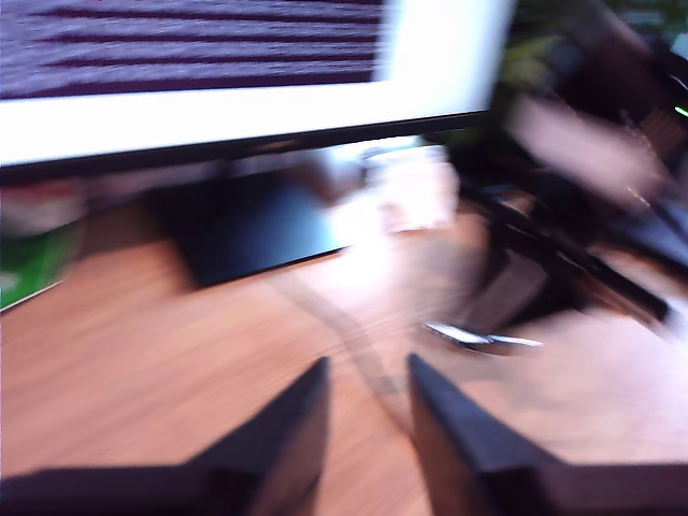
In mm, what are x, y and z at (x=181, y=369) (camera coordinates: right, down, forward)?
(-136, 79, 380)

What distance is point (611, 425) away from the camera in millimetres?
402

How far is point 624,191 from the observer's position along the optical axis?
0.952 feet

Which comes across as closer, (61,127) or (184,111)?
(61,127)

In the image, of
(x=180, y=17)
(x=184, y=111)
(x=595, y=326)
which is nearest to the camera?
(x=180, y=17)

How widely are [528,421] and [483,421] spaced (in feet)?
1.091

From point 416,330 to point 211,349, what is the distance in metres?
0.185

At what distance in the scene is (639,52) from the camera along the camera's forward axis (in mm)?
277

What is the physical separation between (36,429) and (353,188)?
0.454 m

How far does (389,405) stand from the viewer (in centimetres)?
38.3

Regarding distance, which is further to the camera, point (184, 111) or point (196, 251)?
point (196, 251)

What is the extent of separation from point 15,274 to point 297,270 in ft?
0.806

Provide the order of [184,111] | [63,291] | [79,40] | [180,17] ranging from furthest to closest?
[63,291] > [184,111] > [180,17] > [79,40]

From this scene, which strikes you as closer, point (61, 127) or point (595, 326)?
point (61, 127)

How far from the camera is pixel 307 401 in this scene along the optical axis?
103 millimetres

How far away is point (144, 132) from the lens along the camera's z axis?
38.2 centimetres

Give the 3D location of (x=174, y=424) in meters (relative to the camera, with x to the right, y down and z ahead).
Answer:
(-0.127, 0.109, 0.342)

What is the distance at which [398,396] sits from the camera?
1.287ft

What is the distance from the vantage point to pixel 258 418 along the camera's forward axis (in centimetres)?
9.6

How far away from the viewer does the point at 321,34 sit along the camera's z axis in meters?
0.427

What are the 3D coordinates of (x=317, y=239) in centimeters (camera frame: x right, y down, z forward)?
(-4.3, -3.2, 54.1)

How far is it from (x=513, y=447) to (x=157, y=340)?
37.0cm

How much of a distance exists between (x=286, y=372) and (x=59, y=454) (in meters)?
0.160
